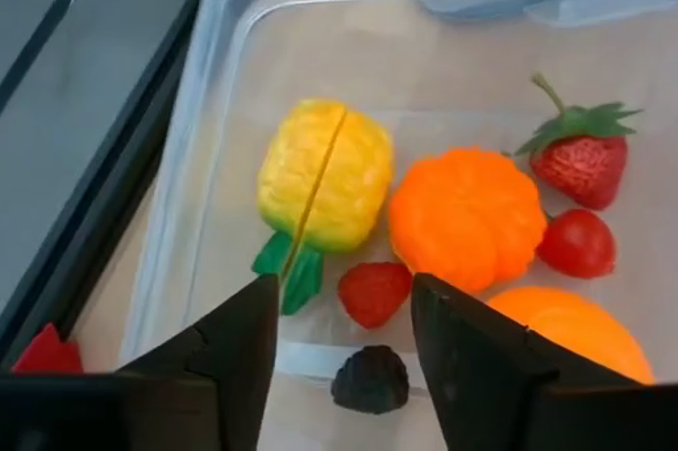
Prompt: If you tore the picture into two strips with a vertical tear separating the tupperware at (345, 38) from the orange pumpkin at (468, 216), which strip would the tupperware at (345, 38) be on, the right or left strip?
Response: left

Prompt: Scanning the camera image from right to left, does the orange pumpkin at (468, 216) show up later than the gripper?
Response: no

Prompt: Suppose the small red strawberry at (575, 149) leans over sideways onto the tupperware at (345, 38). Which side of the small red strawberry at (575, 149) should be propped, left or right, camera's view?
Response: left

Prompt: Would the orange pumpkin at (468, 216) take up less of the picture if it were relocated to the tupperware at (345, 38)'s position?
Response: yes

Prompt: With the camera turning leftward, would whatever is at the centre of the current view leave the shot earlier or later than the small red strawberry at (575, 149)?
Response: later

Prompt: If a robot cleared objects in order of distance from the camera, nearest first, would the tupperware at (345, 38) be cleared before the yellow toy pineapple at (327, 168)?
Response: no

